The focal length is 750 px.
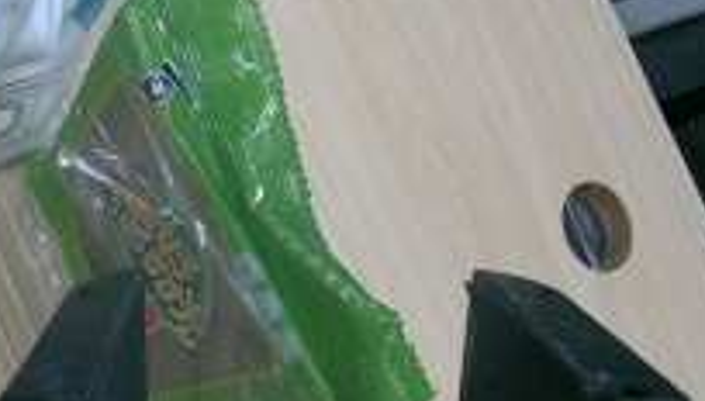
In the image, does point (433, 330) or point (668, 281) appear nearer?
point (433, 330)

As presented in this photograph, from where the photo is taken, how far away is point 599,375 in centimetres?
7.7

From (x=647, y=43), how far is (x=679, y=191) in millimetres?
1081

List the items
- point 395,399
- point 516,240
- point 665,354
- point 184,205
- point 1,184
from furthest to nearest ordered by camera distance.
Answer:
point 665,354
point 516,240
point 1,184
point 184,205
point 395,399

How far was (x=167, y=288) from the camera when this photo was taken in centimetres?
21.4

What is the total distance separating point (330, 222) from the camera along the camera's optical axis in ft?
1.126

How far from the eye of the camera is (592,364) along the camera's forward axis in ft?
0.258

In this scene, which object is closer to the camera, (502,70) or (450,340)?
(450,340)

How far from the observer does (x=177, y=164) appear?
0.177m

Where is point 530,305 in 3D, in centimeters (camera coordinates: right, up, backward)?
(2.1, -1.3, -9.2)

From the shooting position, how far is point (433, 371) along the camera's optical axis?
0.351m

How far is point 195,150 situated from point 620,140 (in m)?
0.332

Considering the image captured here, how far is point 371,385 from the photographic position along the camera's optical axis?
0.533 ft

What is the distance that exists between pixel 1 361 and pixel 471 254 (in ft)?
0.732

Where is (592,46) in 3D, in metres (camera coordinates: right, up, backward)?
(0.132, 0.084, -0.456)

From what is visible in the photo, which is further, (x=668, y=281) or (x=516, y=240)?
(x=668, y=281)

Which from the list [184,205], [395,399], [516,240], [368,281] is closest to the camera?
[395,399]

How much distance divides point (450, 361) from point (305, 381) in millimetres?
199

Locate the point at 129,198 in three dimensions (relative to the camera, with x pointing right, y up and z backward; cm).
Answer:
(-6.4, 0.1, -21.2)

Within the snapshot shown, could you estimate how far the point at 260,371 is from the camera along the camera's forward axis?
0.608 ft

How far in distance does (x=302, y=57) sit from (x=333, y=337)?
0.217m

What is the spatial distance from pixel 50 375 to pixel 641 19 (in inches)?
58.36

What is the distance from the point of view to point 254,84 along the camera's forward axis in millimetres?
174
